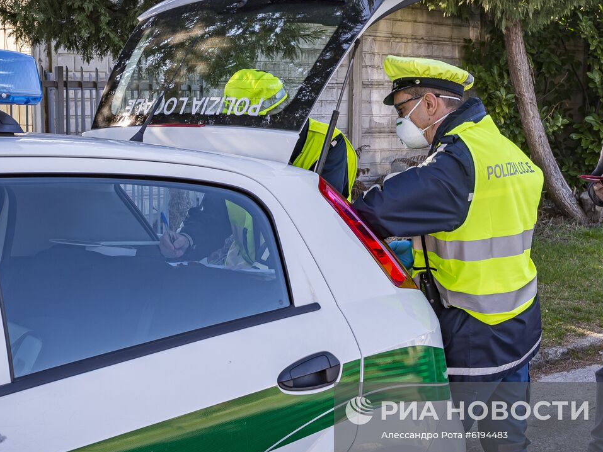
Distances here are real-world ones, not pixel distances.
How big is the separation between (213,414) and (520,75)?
8.95 m

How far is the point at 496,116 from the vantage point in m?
10.7

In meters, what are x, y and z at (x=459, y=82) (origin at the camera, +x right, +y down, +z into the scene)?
(0.59, -0.54, 3.22)

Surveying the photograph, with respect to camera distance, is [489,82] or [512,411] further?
[489,82]

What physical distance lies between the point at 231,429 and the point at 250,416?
0.06 metres

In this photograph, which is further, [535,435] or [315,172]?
[535,435]

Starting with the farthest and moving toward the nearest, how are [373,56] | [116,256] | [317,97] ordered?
[373,56] > [317,97] > [116,256]

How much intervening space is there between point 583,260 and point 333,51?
6108 millimetres

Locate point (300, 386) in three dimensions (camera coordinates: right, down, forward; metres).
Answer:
(0.00, 0.43, 2.31)

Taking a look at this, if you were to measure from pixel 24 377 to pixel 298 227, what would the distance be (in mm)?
873

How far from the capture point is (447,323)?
310 cm

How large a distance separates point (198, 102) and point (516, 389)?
5.64 ft

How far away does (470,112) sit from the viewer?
10.3 ft

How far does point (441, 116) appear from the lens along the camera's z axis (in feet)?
10.6

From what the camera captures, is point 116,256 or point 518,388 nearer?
point 116,256

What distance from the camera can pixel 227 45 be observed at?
12.1 ft

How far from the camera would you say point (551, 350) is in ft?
20.0

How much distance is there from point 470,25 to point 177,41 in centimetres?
794

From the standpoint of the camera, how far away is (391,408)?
253cm

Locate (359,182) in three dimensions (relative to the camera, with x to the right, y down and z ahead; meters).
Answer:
(0.66, -0.50, 9.85)

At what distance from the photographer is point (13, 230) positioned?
7.31 ft

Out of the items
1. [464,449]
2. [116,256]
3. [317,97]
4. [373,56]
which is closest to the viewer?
[116,256]

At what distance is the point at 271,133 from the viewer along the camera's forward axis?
3233 millimetres
